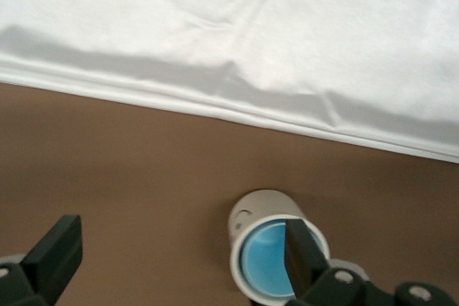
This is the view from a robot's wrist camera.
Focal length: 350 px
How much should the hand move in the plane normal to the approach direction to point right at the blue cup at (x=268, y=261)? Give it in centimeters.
Right by 7.1 centimetres, down by 10.7 centimetres.
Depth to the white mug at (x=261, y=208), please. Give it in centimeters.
35.9 centimetres.
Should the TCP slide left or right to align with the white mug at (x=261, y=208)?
Right.
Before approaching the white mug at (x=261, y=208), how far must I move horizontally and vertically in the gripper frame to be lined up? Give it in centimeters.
Right by 6.8 centimetres, down by 6.4 centimetres.
